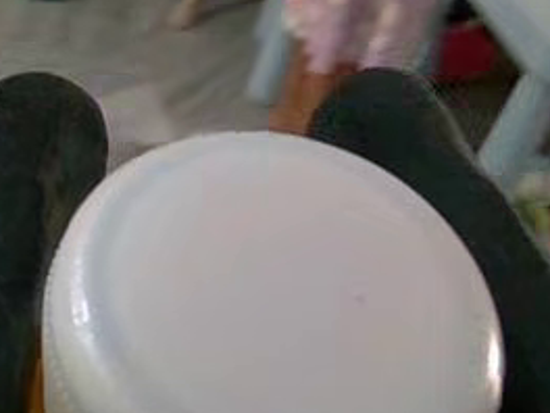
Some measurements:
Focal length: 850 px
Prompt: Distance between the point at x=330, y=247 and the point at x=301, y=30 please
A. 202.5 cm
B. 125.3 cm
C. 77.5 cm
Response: B

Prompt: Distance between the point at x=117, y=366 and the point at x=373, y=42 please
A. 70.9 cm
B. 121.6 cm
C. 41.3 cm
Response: B

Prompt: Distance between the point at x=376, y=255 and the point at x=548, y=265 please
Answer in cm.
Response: 1.8 cm

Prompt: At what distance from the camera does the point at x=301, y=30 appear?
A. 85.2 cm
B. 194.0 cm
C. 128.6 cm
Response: C

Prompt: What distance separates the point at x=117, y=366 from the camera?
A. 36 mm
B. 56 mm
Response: B

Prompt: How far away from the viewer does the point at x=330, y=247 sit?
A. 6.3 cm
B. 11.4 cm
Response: A

